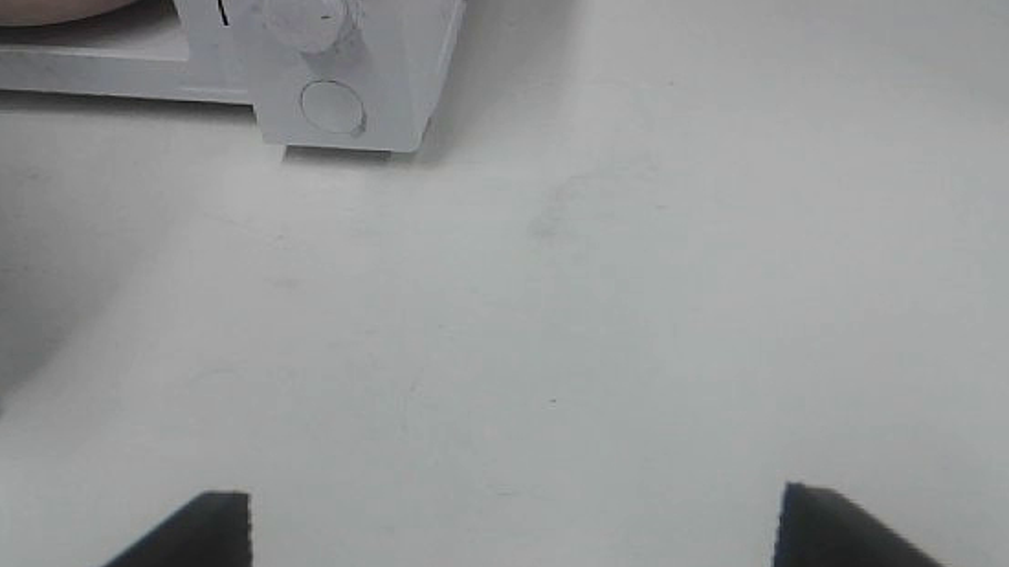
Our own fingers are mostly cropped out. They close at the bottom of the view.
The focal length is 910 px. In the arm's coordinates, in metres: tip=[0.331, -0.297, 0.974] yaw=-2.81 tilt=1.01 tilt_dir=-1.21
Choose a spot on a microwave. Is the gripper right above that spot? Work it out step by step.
Microwave: pixel (356, 21)
Spot straight below the gripper: below the picture
Gap right in the picture ~ -0.079 m
Gap up in the picture ~ 0.348 m
Picture right, in the arm's axes = (cos(yaw), sin(yaw)) = (cos(-2.81), sin(-2.81)) = (-0.946, -0.326)
Picture up, in the arm's axes = (-sin(yaw), cos(yaw)) = (0.326, -0.946)
Move = gap right * picture right + gap up * picture up = -0.079 * (-0.946, -0.326) + 0.348 * (0.326, -0.946) = (0.188, -0.303) m
Goal = tip + move = (0.331, -0.297) + (0.188, -0.303) = (0.519, -0.600) m
Distance to move = sqrt(0.188**2 + (-0.303)**2) = 0.357 m
Lined up (within 0.02 m)? 0.357 >= 0.02, so no
